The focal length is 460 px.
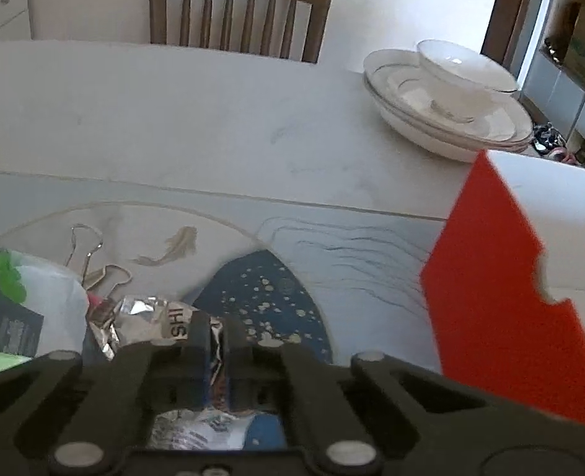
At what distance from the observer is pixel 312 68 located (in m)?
0.57

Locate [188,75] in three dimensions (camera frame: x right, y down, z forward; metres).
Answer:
(-0.116, -0.187, 0.499)

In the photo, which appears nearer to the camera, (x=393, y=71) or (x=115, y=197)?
(x=115, y=197)

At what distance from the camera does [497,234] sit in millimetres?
231

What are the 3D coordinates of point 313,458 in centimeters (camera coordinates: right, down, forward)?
(0.4, 3.0, 5.9)

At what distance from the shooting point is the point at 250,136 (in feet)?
1.39

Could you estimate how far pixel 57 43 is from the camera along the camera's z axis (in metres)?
0.53

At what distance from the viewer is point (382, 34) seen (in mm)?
1171

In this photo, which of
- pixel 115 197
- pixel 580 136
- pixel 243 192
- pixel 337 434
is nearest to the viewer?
pixel 337 434

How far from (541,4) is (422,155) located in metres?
2.81

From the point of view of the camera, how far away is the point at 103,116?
1.346 feet

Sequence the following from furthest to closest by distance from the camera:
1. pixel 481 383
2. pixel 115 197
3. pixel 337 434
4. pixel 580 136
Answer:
pixel 580 136, pixel 115 197, pixel 481 383, pixel 337 434

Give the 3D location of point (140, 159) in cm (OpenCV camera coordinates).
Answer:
(-12.6, -6.5, 36.8)

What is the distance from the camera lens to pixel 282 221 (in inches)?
13.51

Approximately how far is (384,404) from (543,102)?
3080mm

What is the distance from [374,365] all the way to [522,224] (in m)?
0.16

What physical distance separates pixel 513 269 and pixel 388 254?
132 mm

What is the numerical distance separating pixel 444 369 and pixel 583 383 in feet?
0.40

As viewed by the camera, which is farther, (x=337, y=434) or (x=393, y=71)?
(x=393, y=71)

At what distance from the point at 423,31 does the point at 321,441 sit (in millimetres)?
1311

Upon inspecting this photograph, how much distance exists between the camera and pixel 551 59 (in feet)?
7.94

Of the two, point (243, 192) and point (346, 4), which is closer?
point (243, 192)

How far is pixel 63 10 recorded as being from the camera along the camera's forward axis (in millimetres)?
1055
